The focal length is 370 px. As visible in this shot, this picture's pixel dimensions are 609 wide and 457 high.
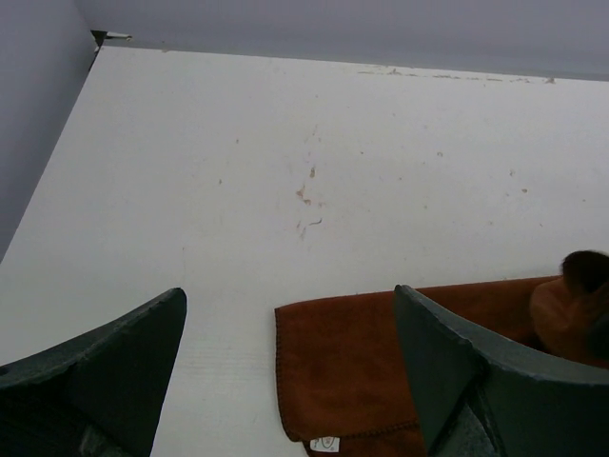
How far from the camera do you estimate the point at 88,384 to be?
0.080 meters

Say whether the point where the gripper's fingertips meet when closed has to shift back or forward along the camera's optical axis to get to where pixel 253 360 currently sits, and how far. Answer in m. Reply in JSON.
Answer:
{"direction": "forward", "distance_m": 0.187}

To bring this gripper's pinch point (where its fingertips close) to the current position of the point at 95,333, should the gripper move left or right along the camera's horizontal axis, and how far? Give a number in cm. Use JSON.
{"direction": "left", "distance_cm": 4.9}

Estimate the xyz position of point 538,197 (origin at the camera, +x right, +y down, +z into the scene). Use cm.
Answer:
(27.0, -4.0, 43.7)

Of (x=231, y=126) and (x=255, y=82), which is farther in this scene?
(x=255, y=82)

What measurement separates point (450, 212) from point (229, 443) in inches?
12.62

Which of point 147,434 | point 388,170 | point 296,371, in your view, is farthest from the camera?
point 388,170

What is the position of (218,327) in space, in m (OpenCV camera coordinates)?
(-0.087, 0.090, 0.348)

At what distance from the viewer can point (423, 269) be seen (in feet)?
1.265

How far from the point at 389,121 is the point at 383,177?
92 mm

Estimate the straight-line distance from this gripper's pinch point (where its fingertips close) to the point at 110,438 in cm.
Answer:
7.6

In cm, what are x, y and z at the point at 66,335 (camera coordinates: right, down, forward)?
(-22.5, 9.6, 33.7)

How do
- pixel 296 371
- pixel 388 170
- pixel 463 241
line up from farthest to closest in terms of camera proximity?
pixel 388 170, pixel 463 241, pixel 296 371

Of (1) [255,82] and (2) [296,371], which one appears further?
(1) [255,82]

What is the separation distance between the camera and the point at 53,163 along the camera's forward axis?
42.5cm

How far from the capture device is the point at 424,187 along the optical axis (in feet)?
1.427

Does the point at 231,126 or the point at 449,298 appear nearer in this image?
the point at 449,298

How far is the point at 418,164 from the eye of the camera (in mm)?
451

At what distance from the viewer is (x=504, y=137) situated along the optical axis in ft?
1.570

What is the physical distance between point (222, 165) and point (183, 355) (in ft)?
0.708

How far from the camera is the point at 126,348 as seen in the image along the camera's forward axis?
0.097 meters

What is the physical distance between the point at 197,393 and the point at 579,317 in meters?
0.287

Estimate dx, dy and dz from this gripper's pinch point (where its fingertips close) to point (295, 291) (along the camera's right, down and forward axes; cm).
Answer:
(-0.7, 3.5, 22.0)

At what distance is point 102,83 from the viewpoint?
1.606ft

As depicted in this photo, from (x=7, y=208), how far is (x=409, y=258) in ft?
1.433

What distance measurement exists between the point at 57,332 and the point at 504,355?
1.255 ft

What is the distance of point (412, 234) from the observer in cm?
40.5
